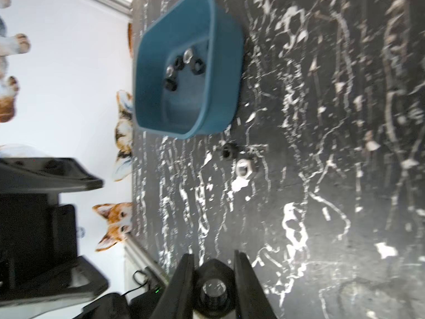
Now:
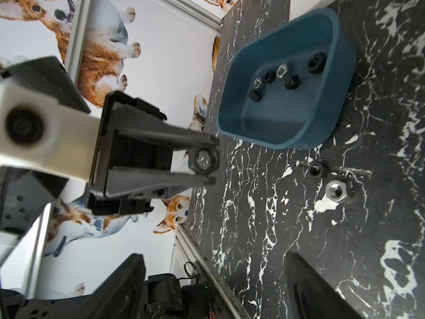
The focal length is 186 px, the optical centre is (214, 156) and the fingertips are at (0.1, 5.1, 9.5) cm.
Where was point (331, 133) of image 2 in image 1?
[234, 113]
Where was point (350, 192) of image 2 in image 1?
[255, 167]
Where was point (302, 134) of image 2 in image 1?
[201, 120]
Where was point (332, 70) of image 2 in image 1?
[216, 51]
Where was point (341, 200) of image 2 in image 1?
[248, 176]
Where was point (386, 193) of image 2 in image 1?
[279, 162]
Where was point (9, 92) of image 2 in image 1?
out of view
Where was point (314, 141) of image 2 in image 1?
[220, 124]
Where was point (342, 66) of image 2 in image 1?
[227, 46]
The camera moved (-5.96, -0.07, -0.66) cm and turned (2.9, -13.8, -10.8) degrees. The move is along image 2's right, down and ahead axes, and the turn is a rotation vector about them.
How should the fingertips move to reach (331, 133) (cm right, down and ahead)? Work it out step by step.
Match in image 1: (234, 113)
Lens distortion: small
With the camera's turn undone = (234, 113) rotated by (-2.9, 13.8, 10.8) degrees = (288, 130)
Parallax in x = 288 − 331 = -43 px
Pixels from centre = 288 − 214 = 74 px
Depth = (focal length × move right − pixels from centre × move ahead) ÷ parallax = (186 × (-5.96) − 74 × (-0.66)) ÷ (-43) = (-1108.56 − (-48.84)) ÷ (-43) = -1059.72 ÷ (-43) = 24.6 cm
Right of the camera ≈ 15.4 cm
Down from the camera ≈ -2.9 cm
From the fingertips = (right, down, depth) − fingertips = (15.4, -2.9, 24.6) − (0.1, 5.1, 9.5) = (15.3, -8.0, 15.1) cm
Between the fingers? no
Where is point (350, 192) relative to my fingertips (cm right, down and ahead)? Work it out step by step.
Match in image 1: (255, 167)
Lens distortion: small
With the camera's turn undone = (255, 167) rotated by (-2.9, 13.8, 10.8) degrees = (302, 191)
Parallax in x = 302 − 350 = -48 px
Pixels from centre = 302 − 214 = 88 px
Depth = (focal length × move right − pixels from centre × move ahead) ÷ parallax = (186 × (-5.96) − 88 × (-0.66)) ÷ (-48) = (-1108.56 − (-58.08)) ÷ (-48) = -1050.48 ÷ (-48) = 21.9 cm
Right of the camera ≈ 16.0 cm
Down from the camera ≈ 4.0 cm
From the fingertips = (right, down, depth) − fingertips = (16.0, 4.0, 21.9) − (0.1, 5.1, 9.5) = (15.9, -1.1, 12.4) cm
Between the fingers? no
